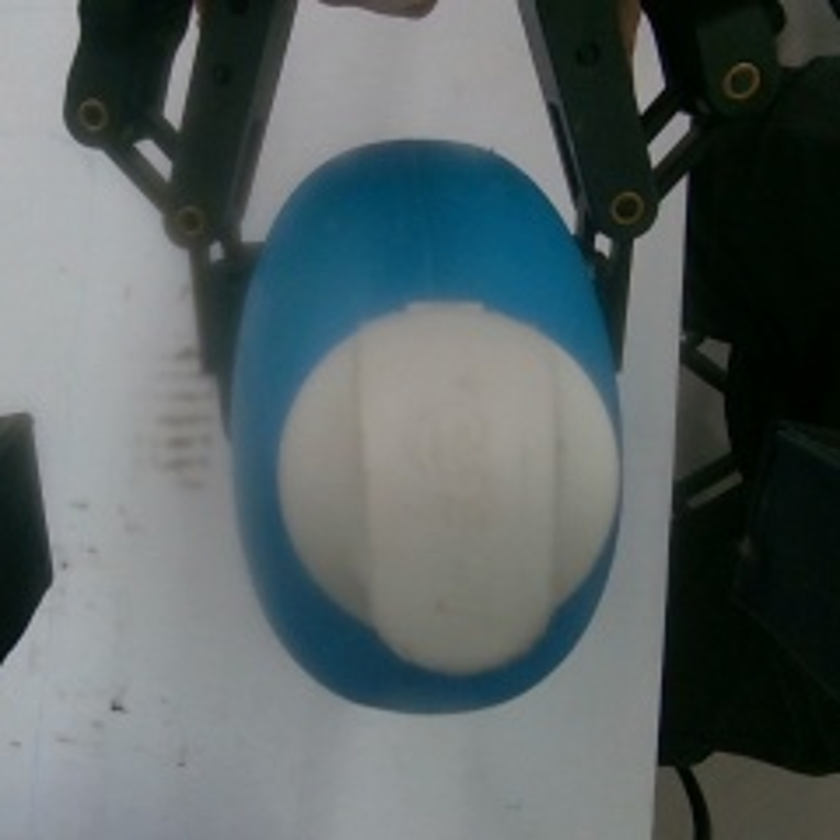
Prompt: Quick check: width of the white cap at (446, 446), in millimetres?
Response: 34 mm

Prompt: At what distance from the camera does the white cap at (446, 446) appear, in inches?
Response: 2.9 in

